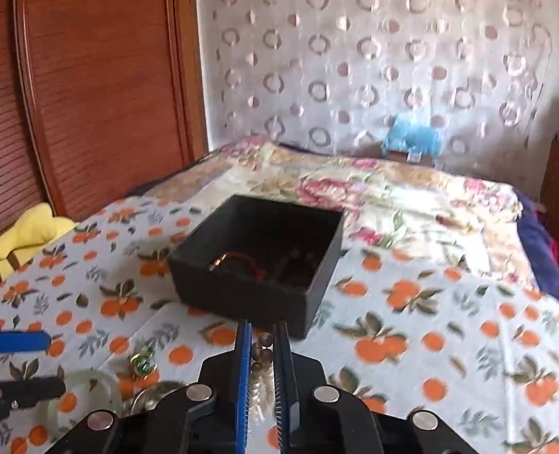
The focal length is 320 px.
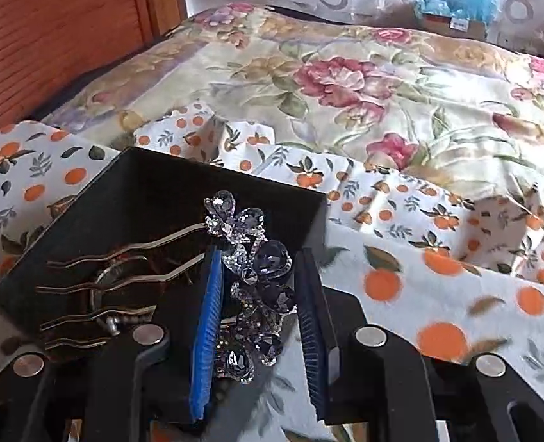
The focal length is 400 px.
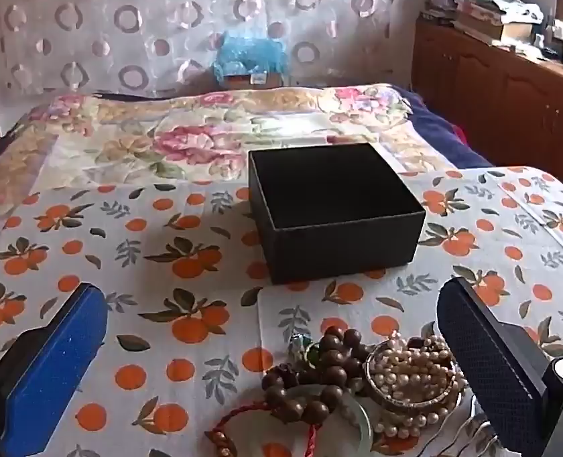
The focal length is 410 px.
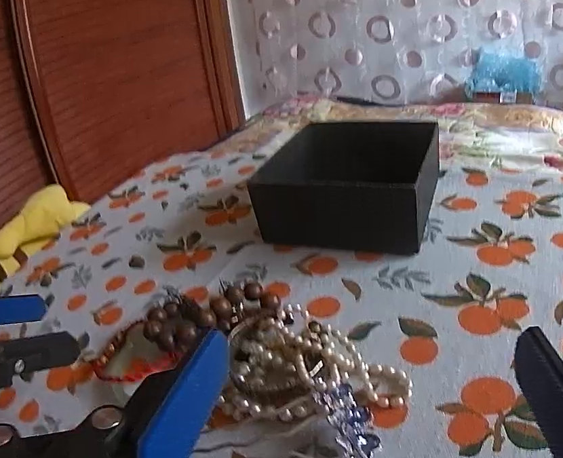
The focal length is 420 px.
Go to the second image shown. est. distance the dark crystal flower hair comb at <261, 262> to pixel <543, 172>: 77.2 centimeters
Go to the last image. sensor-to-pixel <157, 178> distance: 51.7 centimeters
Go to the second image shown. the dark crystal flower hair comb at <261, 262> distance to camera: 12.8 centimeters
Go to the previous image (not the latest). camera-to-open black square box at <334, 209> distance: 40.2 centimeters
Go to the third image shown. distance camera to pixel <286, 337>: 29.1 centimeters
